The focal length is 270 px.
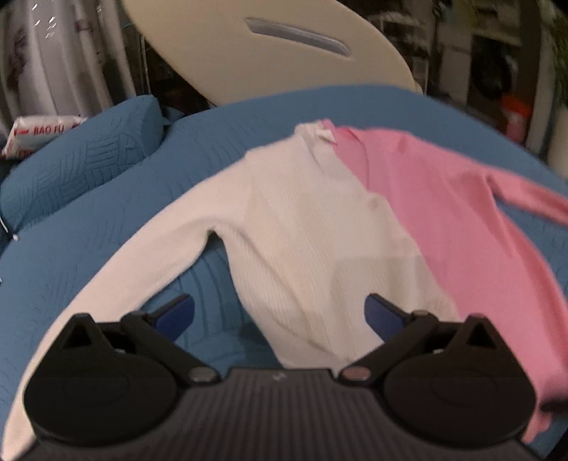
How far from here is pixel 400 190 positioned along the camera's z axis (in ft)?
0.98

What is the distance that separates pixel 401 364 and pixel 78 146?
70.4 cm

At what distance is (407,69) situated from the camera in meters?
0.84

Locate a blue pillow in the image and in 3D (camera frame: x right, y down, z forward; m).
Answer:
[78,166], at (-0.477, -0.160, 0.468)

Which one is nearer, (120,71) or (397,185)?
(397,185)

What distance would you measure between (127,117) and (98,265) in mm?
418

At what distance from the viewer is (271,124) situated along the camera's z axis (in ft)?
1.71

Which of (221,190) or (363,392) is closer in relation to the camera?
(363,392)

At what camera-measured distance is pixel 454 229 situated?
0.779ft

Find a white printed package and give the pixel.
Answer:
[39,134]

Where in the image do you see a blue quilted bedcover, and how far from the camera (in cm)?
(117, 220), 34.1 cm

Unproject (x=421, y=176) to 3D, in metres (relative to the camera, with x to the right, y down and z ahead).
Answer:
(0.184, -0.079, 0.313)

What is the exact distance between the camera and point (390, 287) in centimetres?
20.1

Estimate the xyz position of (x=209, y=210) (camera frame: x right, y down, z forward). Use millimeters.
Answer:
(-83, -29, 292)

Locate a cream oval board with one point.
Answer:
(277,53)

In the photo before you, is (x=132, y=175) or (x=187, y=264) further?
(x=132, y=175)

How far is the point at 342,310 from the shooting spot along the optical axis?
195 millimetres

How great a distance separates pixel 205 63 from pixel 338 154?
29.05 inches

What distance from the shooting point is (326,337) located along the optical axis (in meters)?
0.18

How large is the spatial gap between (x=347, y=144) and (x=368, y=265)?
0.23 m

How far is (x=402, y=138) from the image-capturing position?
38.3 centimetres
